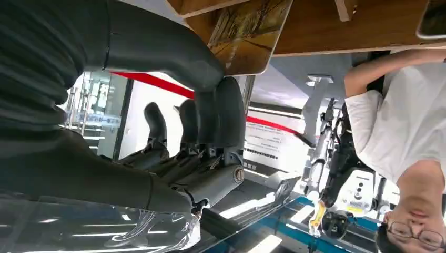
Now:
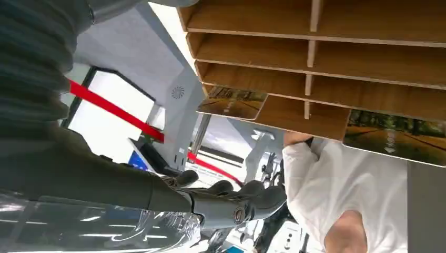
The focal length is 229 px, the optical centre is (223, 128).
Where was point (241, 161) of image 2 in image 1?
[299, 111]
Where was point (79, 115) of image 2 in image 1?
[136, 92]
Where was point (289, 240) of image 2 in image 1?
[359, 189]
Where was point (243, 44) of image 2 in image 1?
out of view
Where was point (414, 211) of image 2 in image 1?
out of view
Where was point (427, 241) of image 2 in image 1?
out of view
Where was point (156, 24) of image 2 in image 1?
out of view
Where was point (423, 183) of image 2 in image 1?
out of view
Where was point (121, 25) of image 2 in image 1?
out of view
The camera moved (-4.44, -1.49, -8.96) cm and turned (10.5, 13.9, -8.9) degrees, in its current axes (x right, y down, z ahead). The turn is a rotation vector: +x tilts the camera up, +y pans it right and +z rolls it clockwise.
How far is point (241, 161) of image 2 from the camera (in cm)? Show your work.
Match in image 1: (299, 111)
Lens distortion: small
Corrected for the turn = (299, 111) rotated by (-10.5, -13.9, 8.9) degrees = (240, 160)
Parallax in x = 240 - 241 = -1 px, too small to triangulate
Depth by eye: about 764.9 cm
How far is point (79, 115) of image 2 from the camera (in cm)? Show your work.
Match in image 1: (136, 92)
Lens distortion: small
Corrected for the turn = (136, 92) rotated by (-10.5, -13.9, 8.9) degrees = (71, 113)
Parallax in x = 71 - 79 = -8 px, too small to triangulate
Depth by eye: about 318.0 cm
